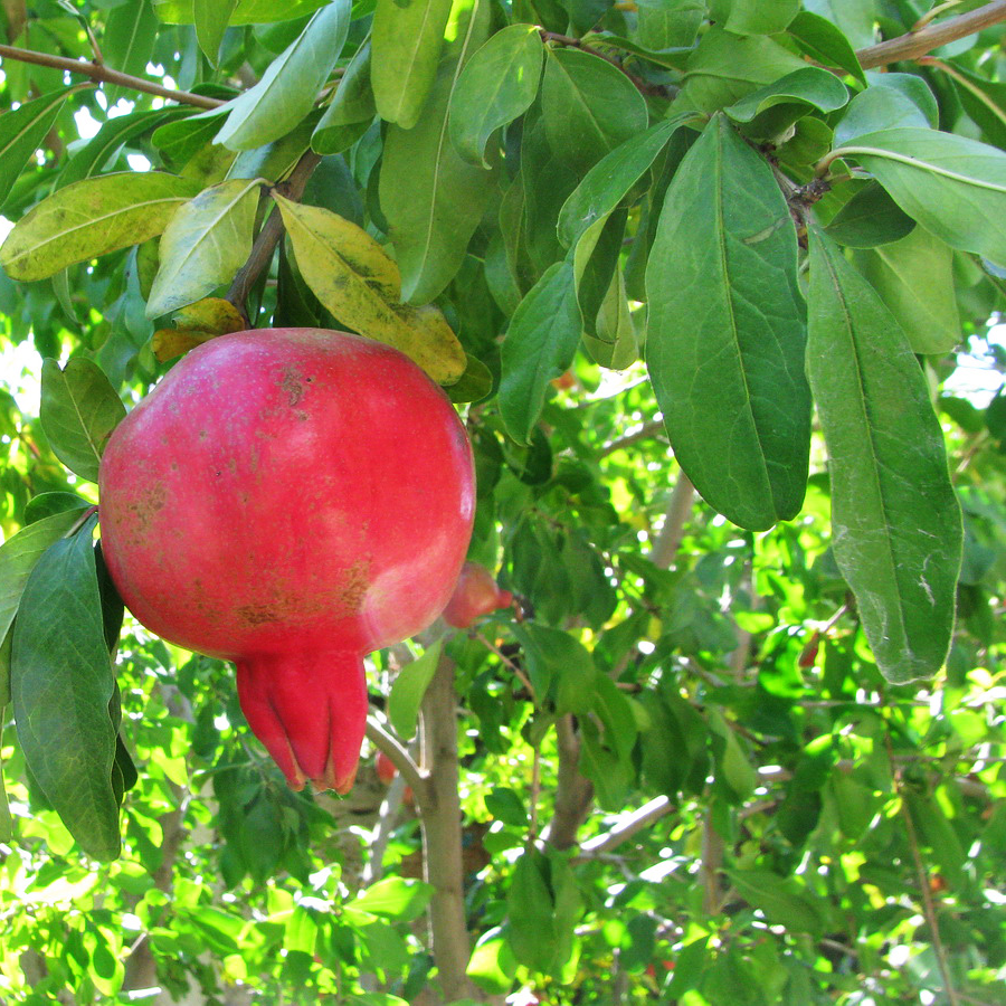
How about the pomegranate at x=288, y=522, does it exceed 0.1 m across?
Answer: no
Teleop here, how wide is the pomegranate calyx at x=307, y=713 so I can set the jaws?
Answer: 0.027 m
How wide does the hand have to open to take the yellowing leaf at x=92, y=221?
Answer: 0.018 m
Quick one: depth of the yellowing leaf at x=92, y=221?
Answer: 0.382 m
Would a 0.05 m slot accommodate the shaded leaf at x=883, y=468 widthwise?
Answer: yes
How long is the shaded leaf at x=883, y=468 in reality?
Answer: 0.084 m
